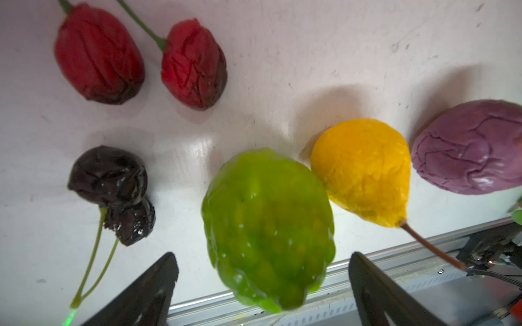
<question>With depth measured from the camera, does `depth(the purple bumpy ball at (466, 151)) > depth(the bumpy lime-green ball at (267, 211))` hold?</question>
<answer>yes</answer>
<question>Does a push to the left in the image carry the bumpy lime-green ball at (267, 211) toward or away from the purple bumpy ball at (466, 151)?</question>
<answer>away from</answer>
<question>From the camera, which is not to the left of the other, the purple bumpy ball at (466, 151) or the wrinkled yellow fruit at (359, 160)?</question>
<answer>the purple bumpy ball</answer>
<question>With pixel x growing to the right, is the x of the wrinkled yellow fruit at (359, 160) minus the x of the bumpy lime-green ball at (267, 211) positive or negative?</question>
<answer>positive</answer>
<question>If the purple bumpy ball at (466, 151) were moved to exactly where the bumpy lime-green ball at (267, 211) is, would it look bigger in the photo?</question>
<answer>yes</answer>
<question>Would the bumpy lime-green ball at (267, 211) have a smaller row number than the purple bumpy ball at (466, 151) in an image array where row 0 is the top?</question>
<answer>no</answer>
